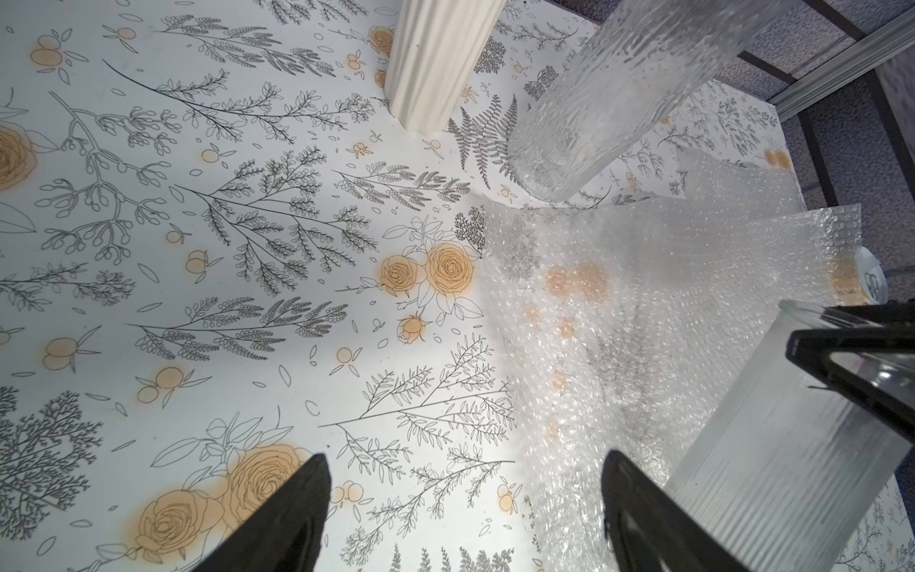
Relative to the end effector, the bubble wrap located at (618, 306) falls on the right.
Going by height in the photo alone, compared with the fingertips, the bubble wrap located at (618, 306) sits higher.
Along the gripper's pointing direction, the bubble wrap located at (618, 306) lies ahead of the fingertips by 208 mm.
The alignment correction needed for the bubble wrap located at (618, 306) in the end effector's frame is 152 mm right and 71 mm down.
